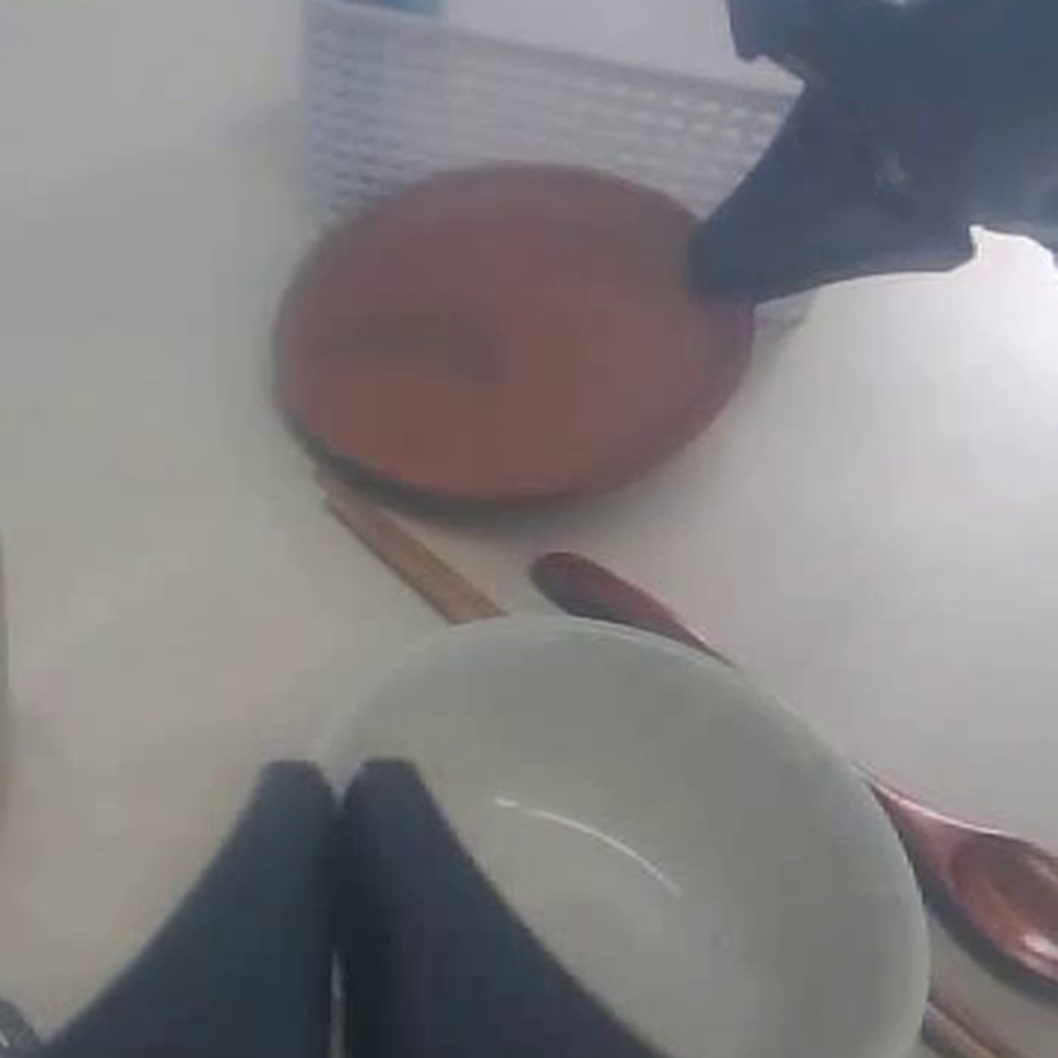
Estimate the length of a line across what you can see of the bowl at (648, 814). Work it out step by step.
Real size ~ 12.8 cm
Opposite edges: (438, 641), (915, 1043)
Apparent size = sqrt((915 - 438)**2 + (1043 - 641)**2) = 624 px
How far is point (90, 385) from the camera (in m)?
0.465
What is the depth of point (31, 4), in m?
0.654
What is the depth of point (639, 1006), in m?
0.322
